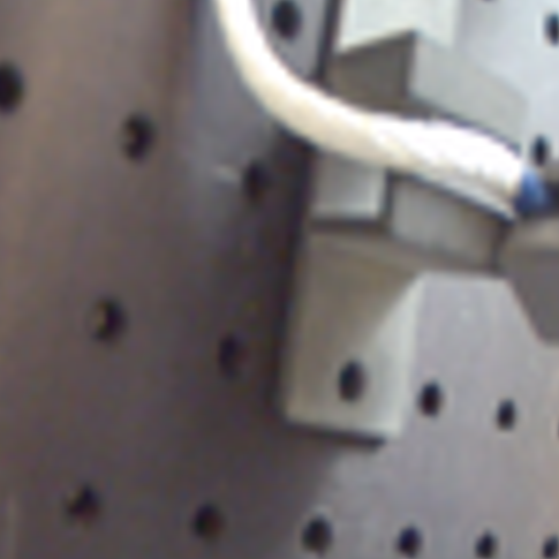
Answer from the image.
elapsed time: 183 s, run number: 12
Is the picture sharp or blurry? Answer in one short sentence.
The picture is blurry and lacks fine detail.
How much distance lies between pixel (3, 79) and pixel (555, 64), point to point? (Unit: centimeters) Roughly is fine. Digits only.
13
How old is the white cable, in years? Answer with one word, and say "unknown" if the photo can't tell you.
Unknown
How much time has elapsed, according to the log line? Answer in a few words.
183 seconds
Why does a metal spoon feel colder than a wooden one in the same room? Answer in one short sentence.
Metal conducts heat away from your hand faster than wood does.
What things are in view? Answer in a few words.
A white cable, grey blocks, and surfaces with holes.
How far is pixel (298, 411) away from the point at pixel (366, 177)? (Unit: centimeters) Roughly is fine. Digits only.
4
